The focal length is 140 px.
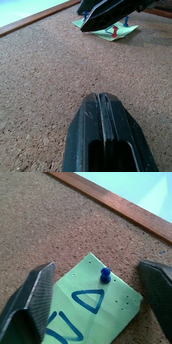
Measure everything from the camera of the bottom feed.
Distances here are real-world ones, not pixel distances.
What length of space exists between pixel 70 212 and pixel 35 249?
4.9 centimetres

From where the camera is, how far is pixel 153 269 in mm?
82

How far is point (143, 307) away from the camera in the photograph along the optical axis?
95 mm

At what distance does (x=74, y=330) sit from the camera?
89 millimetres

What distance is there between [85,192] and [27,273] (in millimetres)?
99

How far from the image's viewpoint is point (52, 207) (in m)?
0.139

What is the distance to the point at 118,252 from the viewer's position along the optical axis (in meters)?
0.114

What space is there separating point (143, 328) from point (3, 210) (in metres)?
0.161

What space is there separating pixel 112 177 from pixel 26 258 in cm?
12.5

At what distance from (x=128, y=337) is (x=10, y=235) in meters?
0.124

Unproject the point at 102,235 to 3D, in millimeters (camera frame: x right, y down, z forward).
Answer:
(14, -20, 122)

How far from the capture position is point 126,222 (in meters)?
0.127

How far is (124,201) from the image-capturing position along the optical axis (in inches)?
5.39

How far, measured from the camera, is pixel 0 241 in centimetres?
12.2

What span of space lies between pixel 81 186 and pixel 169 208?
8.8cm

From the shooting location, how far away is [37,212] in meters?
0.137

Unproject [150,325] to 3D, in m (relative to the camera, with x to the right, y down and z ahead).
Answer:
(0.041, 0.043, 0.090)

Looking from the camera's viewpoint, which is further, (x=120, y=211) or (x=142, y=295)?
(x=120, y=211)

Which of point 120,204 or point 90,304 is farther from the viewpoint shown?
point 120,204

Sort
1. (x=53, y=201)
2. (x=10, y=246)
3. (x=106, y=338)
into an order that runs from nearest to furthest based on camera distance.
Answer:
(x=106, y=338) → (x=10, y=246) → (x=53, y=201)

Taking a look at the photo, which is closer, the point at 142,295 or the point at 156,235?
the point at 142,295

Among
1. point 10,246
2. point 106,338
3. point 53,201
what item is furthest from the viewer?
point 53,201

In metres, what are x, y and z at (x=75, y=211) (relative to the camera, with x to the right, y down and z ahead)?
(-0.010, -0.045, 0.135)
